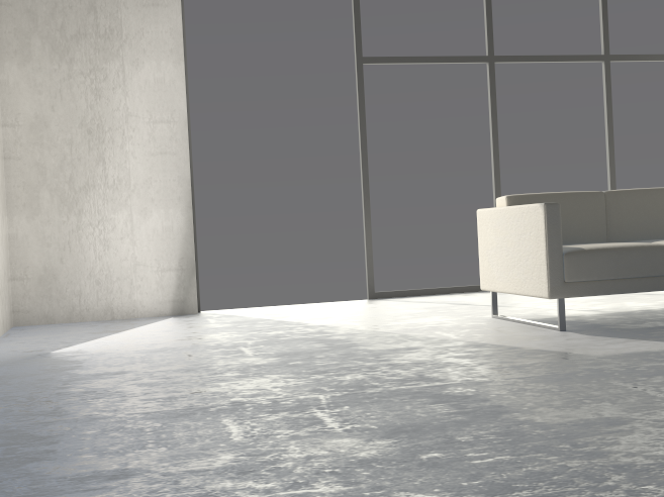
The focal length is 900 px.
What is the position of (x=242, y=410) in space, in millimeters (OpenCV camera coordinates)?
(-264, 476, 2626)

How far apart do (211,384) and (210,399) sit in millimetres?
295

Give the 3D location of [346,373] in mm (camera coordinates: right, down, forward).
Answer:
(50, 448, 3221)

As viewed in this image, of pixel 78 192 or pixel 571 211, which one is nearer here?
pixel 571 211

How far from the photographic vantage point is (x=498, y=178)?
22.2 ft

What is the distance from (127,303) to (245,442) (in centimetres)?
393

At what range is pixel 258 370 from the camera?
340cm

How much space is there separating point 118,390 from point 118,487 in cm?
126

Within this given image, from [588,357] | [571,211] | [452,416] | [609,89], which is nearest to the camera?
[452,416]

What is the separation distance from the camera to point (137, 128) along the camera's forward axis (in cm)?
598

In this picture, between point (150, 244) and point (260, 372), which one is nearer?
point (260, 372)

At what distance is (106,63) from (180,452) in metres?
4.30

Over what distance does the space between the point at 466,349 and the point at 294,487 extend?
1988mm

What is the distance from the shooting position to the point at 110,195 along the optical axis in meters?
5.94

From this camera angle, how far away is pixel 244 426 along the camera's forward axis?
2.40 m

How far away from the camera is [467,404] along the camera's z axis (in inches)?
100

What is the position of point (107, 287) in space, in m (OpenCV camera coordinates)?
(-1.49, 0.26, 5.94)

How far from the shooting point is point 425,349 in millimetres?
3751

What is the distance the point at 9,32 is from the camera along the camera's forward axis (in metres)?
5.79

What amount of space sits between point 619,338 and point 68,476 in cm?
252

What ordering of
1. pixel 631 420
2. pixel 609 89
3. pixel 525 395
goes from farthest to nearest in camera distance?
pixel 609 89, pixel 525 395, pixel 631 420

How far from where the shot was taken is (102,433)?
7.88ft

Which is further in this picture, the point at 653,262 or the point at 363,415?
the point at 653,262
